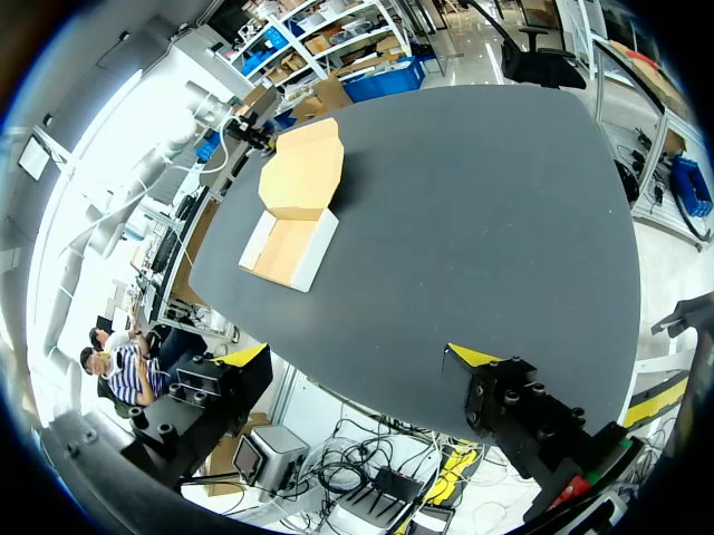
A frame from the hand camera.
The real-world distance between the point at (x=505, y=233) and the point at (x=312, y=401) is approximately 1130 mm.
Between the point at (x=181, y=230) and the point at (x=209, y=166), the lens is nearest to the point at (x=181, y=230).
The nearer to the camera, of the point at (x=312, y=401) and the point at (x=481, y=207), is the point at (x=481, y=207).
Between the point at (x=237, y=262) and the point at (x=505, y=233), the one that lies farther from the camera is the point at (x=237, y=262).
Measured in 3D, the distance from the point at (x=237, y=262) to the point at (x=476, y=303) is 548 mm.
